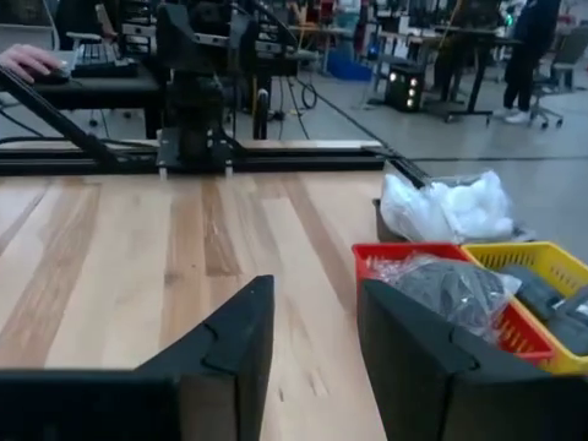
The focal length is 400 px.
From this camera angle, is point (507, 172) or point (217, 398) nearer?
point (217, 398)

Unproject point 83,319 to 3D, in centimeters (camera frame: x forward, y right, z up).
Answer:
(35.3, -19.1, -9.0)

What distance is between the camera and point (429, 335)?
0.235 feet

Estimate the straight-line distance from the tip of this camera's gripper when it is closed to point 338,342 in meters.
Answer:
0.267

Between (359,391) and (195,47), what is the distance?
0.364 m

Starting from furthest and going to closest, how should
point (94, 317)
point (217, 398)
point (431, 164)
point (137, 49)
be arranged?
point (431, 164)
point (137, 49)
point (94, 317)
point (217, 398)

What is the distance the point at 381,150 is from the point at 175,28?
0.495 metres

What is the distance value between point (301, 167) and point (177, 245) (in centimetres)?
31.7

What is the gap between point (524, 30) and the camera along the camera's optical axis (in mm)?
4243

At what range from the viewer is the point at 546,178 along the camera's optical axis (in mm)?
3404

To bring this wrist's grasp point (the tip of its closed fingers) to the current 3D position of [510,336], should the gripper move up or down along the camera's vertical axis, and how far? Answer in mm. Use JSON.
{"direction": "down", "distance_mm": 76}

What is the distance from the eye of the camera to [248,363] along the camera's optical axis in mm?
67

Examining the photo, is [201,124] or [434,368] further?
[201,124]

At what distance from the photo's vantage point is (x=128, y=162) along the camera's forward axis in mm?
632

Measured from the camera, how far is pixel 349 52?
4.557m

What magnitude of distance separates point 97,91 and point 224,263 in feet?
2.341

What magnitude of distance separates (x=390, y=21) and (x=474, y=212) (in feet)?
14.788

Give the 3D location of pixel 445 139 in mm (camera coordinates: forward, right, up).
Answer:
(4108, 1539, 832)

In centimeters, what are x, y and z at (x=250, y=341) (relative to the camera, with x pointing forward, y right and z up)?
(6.8, -0.8, -2.1)

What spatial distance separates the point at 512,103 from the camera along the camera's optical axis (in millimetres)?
4714

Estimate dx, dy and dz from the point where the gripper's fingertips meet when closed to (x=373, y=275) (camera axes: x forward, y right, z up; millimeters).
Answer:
(248, 63, -30)

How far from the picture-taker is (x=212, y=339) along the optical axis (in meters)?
0.068

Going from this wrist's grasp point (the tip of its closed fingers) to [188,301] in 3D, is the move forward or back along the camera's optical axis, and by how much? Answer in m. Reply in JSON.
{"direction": "forward", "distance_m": 0.277}

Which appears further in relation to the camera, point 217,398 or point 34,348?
point 34,348

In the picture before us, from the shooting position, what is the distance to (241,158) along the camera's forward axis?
70.1 cm

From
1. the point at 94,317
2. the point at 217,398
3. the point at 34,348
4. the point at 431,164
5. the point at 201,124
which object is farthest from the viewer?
the point at 431,164

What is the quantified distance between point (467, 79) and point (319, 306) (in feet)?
17.092
